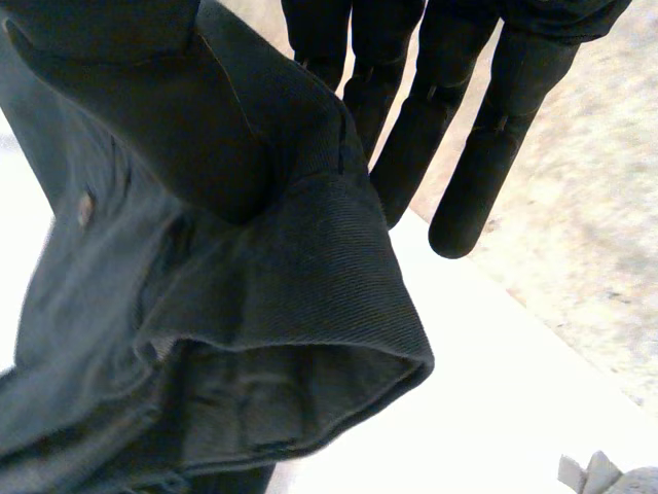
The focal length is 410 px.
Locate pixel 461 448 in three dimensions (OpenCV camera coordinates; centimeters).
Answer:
(12.4, 18.7, 36.7)

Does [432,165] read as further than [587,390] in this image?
Yes

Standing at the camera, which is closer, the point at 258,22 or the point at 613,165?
the point at 613,165

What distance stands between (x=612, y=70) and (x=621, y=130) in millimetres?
80

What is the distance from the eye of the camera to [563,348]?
630mm

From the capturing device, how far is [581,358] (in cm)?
63.8

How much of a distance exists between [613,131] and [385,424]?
507 millimetres

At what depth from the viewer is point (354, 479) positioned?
0.298 m

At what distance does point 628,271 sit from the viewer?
57.9 cm

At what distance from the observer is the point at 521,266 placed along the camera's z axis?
66.2 centimetres

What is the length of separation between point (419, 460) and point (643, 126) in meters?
0.519

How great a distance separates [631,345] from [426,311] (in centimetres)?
34.6

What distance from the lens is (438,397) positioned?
1.318 feet

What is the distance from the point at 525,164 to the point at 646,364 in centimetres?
34.6

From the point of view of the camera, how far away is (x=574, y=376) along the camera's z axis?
0.576 metres

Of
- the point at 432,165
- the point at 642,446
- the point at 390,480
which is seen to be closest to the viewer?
the point at 390,480

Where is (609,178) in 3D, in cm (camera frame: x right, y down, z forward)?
(40.1, -9.2, 56.7)

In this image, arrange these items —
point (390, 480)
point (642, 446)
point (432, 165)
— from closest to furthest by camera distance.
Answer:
point (390, 480) → point (642, 446) → point (432, 165)

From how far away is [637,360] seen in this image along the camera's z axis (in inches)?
23.57

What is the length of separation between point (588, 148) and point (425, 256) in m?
0.277

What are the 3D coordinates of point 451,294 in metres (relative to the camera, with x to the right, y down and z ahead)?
(0.181, 0.073, 0.581)

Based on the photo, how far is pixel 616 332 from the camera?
0.606 m
